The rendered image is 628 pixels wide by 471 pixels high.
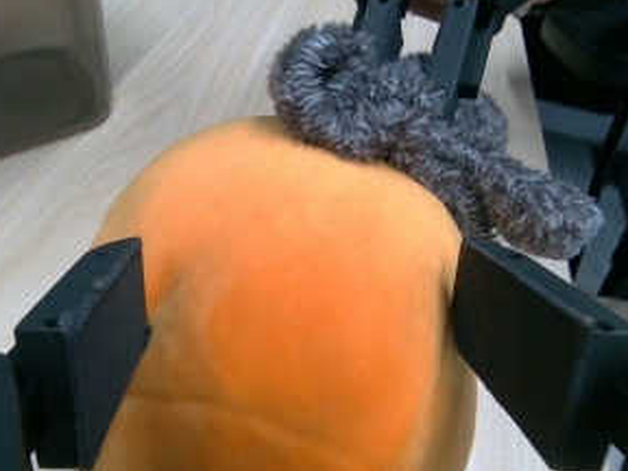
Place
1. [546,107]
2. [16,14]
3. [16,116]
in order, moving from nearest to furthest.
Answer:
[16,14]
[16,116]
[546,107]

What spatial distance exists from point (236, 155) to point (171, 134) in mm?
195

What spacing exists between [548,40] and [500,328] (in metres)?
0.322

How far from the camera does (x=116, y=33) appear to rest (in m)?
0.365

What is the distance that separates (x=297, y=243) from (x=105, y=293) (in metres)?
0.043

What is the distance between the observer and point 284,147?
0.409 ft

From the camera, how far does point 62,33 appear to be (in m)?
0.233

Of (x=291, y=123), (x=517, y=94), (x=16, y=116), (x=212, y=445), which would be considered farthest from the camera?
(x=517, y=94)

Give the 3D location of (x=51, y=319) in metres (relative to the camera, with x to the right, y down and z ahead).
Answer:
(-0.037, 0.012, 0.063)

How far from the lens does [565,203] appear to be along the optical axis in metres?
0.133

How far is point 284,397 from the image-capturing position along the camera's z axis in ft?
0.280

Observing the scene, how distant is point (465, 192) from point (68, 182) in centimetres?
21.2

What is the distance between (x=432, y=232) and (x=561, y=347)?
41mm

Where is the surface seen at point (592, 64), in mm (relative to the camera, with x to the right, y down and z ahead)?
(166, -104, 306)

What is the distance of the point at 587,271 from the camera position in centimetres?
111.2

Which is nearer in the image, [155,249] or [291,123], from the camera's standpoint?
[155,249]

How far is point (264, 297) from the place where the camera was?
0.090 m

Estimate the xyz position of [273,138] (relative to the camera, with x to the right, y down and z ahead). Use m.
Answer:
(-0.010, -0.023, 0.114)

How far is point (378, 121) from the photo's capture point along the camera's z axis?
4.85 inches

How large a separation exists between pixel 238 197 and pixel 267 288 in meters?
0.022

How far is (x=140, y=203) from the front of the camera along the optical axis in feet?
0.353

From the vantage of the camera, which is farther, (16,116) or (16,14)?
(16,116)

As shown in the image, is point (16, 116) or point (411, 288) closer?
point (411, 288)
